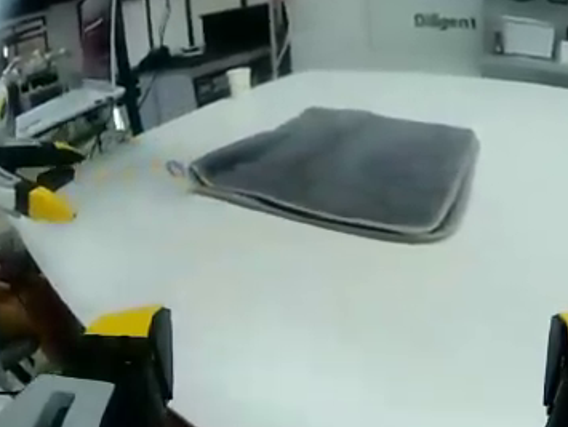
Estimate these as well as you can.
Need depth of the towel at (x=348, y=171) from the camera. In m, please. Return JSON.
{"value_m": 0.451}
At what distance from the camera does the spot at (x=167, y=83) appear in m? Return JSON.
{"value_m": 2.333}
Report the point-to-point distance between the towel at (x=348, y=171) and the table at (x=460, y=339). In m, please. Return JSON.
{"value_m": 0.285}
